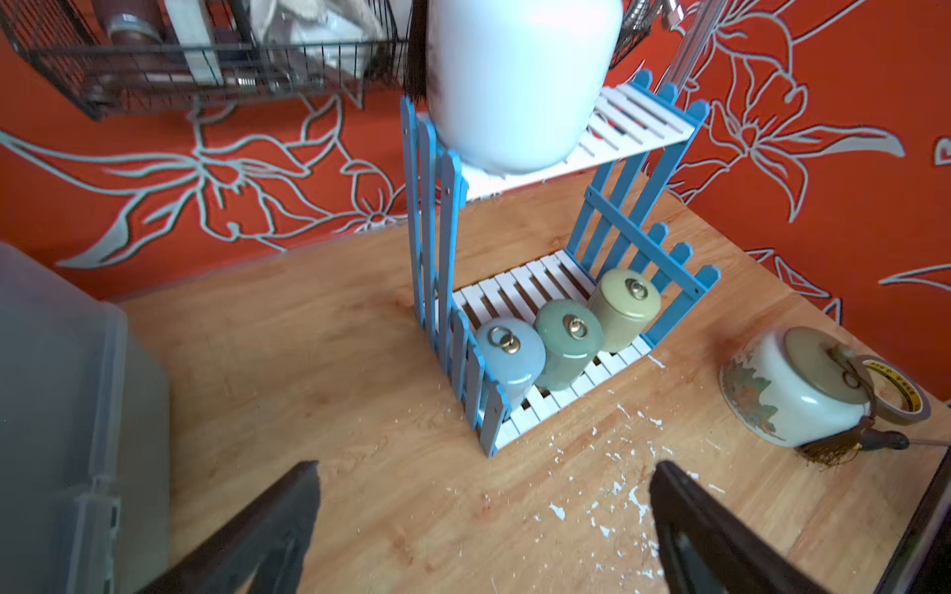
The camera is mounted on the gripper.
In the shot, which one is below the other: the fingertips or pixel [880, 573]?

Pixel [880, 573].

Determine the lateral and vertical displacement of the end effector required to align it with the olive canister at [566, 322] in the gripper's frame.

Right 9.7 centimeters, down 11.5 centimeters.

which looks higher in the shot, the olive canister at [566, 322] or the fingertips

The olive canister at [566, 322].

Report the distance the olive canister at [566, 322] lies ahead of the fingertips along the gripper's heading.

Around 25.6 centimeters.

